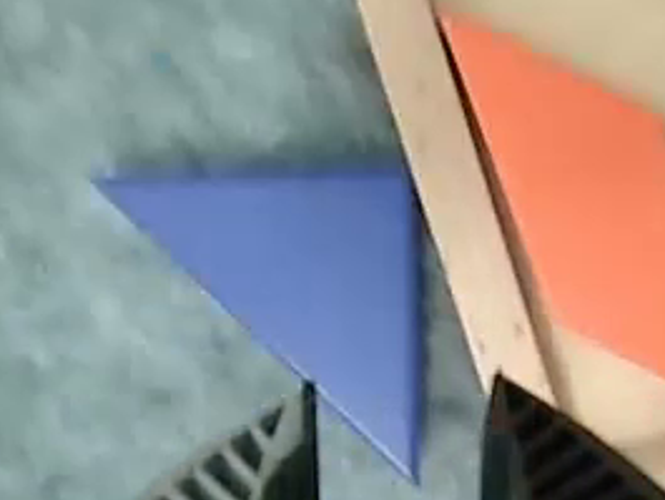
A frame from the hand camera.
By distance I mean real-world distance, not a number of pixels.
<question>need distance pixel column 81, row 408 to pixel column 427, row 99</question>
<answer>3 in</answer>
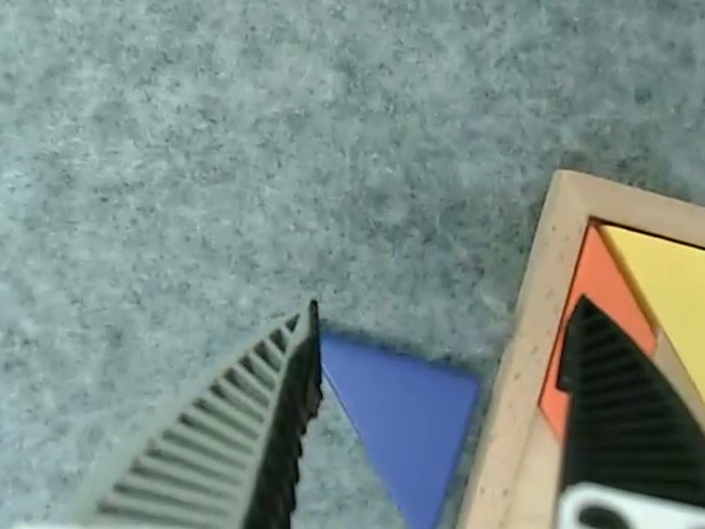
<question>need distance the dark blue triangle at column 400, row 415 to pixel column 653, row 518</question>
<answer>4 in</answer>
